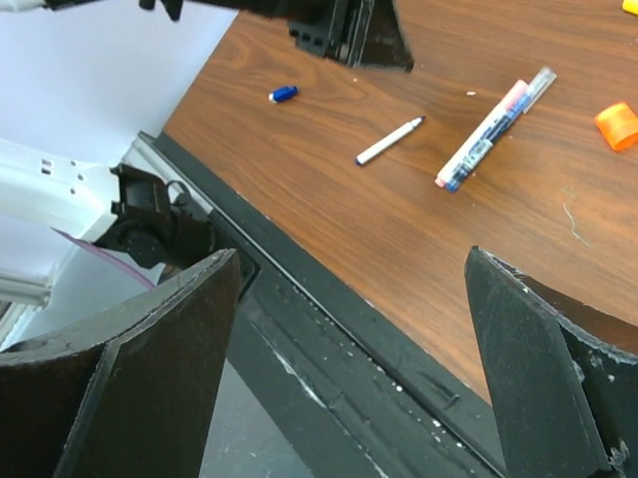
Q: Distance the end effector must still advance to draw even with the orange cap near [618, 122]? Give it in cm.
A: 20 cm.
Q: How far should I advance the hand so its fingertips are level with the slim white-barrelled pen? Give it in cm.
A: 29 cm.
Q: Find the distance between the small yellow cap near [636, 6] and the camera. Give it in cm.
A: 39 cm.
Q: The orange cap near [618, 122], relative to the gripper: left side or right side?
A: Right.
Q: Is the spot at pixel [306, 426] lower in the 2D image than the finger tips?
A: Yes.
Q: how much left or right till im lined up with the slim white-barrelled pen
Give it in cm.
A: Right 6 cm.
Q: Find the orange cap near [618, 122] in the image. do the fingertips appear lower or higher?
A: Lower.
